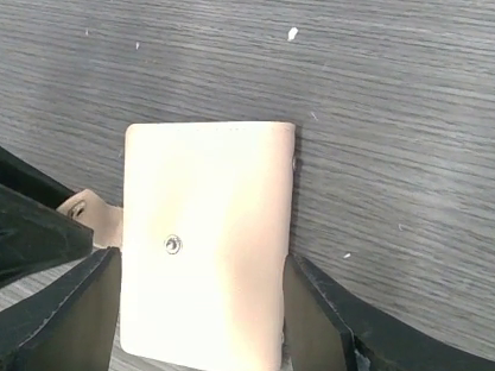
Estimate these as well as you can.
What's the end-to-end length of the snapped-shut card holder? 10.5 cm.
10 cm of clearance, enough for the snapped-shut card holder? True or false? True.
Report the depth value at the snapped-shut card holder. That's 21.7 cm.
